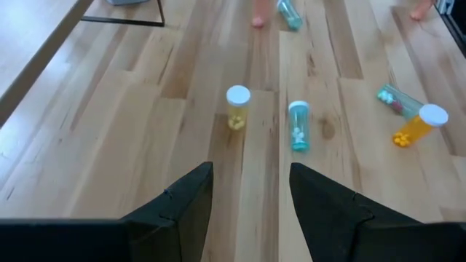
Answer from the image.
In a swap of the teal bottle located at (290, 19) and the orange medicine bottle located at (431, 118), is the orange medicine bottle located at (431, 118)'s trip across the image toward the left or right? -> left
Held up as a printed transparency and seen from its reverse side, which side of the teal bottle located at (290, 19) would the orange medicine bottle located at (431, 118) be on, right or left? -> left
